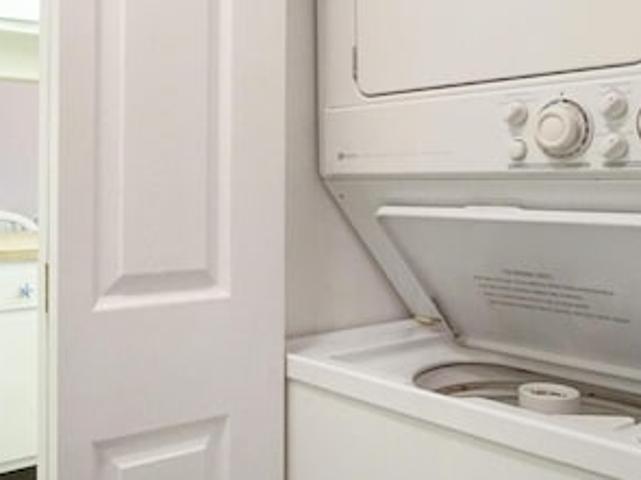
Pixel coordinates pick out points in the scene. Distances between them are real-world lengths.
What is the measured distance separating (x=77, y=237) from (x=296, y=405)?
516mm

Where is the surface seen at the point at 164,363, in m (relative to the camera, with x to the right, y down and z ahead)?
(-0.26, 0.20, 1.16)

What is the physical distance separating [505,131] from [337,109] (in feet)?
1.26

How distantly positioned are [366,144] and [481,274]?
31 centimetres

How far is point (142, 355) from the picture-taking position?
44.8 inches

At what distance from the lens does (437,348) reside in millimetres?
1455

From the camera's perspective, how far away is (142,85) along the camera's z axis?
110cm

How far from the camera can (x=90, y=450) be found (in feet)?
3.59

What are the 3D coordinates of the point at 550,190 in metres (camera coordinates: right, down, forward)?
(0.34, -0.08, 1.09)

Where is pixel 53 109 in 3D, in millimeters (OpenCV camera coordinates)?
(-402, -196, 1030)

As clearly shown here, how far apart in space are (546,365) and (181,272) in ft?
2.27

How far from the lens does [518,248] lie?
3.99 feet

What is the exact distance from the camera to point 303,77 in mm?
1413

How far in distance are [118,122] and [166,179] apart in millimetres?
122

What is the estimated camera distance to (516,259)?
1.24 m

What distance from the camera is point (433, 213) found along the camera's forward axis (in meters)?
1.26

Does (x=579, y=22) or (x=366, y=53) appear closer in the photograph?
(x=579, y=22)

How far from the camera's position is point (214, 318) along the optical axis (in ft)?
3.98

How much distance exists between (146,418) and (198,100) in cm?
52

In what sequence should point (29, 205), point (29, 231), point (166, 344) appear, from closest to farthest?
point (166, 344) → point (29, 231) → point (29, 205)

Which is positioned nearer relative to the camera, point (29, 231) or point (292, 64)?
point (292, 64)

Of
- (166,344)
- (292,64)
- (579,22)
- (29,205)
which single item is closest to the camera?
(579,22)

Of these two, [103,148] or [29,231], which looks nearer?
[103,148]
